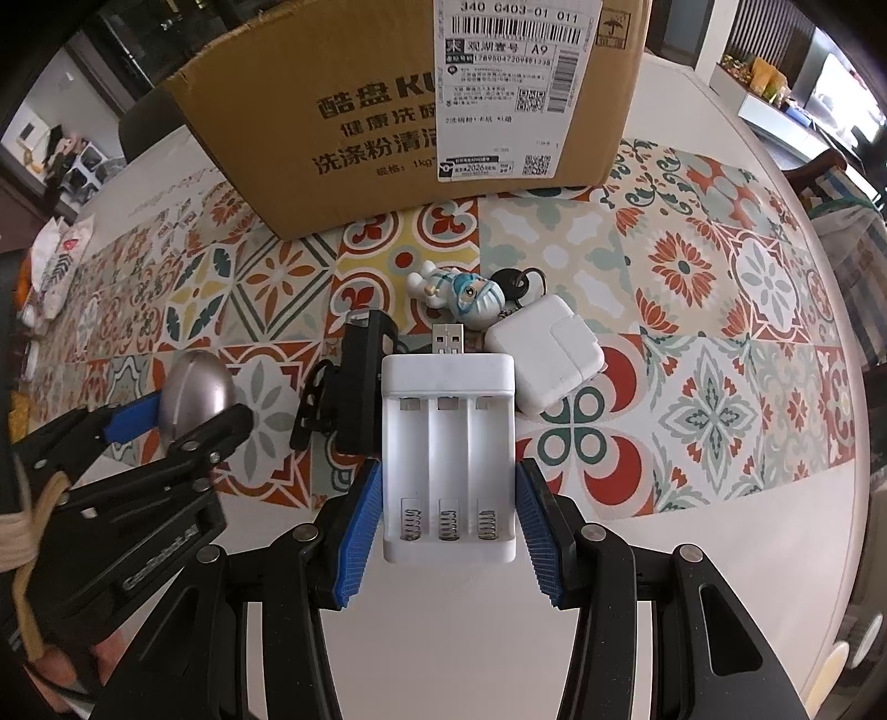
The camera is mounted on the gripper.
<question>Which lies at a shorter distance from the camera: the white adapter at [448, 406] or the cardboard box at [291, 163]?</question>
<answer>The white adapter</answer>
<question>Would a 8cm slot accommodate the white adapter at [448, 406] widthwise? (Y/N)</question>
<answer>Y</answer>
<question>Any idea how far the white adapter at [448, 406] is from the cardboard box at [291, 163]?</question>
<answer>About 155mm</answer>
